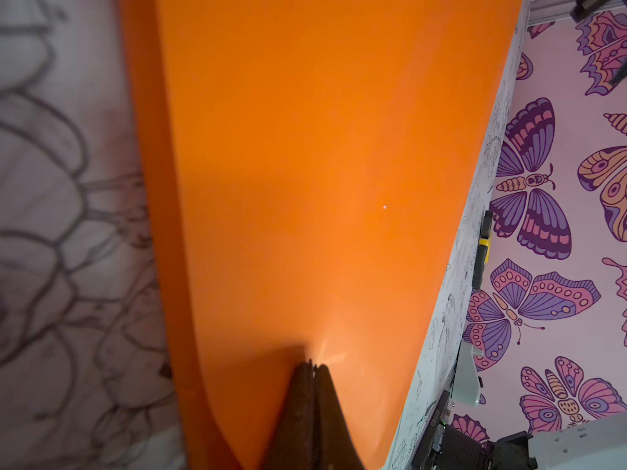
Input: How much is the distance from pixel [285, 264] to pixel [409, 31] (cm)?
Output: 9.4 cm
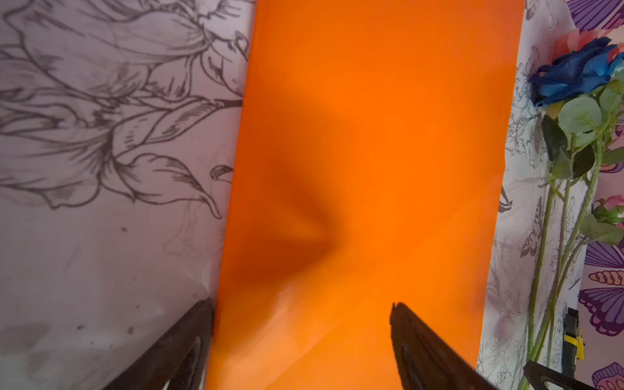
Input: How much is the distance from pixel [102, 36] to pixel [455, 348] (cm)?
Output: 31.4 cm
